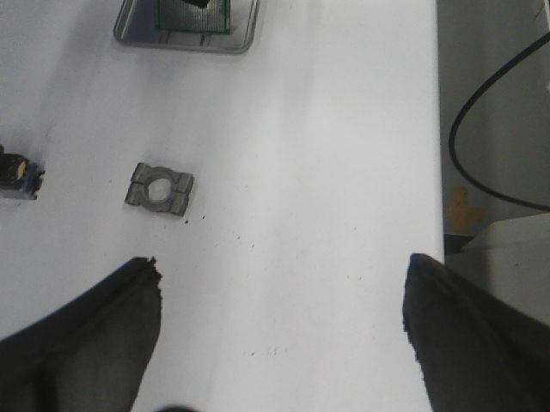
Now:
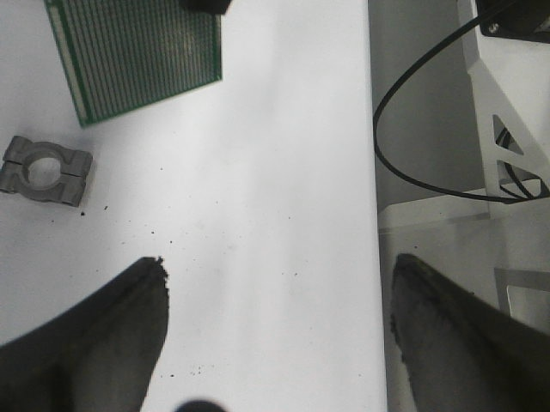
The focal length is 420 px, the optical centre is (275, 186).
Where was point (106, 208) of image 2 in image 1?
[203, 217]
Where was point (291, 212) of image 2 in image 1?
[356, 222]
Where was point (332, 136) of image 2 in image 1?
[396, 153]
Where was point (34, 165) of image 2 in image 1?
[152, 184]
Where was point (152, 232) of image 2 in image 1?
[238, 237]
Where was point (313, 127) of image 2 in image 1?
[378, 146]
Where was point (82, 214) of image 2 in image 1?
[186, 222]
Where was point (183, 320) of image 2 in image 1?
[261, 311]
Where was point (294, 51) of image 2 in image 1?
[362, 80]
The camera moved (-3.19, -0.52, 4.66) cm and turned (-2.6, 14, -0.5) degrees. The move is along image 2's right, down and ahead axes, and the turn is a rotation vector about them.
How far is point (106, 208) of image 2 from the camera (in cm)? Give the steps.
Match in image 1: (203, 217)
Lens distortion: small
Corrected for the turn = (203, 217) rotated by (2.6, -14, 0.5) degrees = (90, 198)
Disparity in x = 90 - 106 = -16 px
Pixels from centre = 90 - 275 = -185 px
Depth = (focal length * move right - pixels from centre * move ahead) / disparity = (420 * (-3.19) - (-185) * 4.66) / (-16) = (-1339.8 - (-862.1)) / (-16) = -477.7 / (-16) = 29.9 cm
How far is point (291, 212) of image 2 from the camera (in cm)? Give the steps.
Match in image 1: (356, 222)
Lens distortion: small
Corrected for the turn = (356, 222) rotated by (2.6, -14, 0.5) degrees = (252, 203)
Disparity in x = 252 - 291 = -39 px
Pixels from centre = 252 - 275 = -23 px
Depth = (focal length * move right - pixels from centre * move ahead) / disparity = (420 * (-3.19) - (-23) * 4.66) / (-39) = (-1339.8 - (-107.18)) / (-39) = -1232.62 / (-39) = 31.6 cm
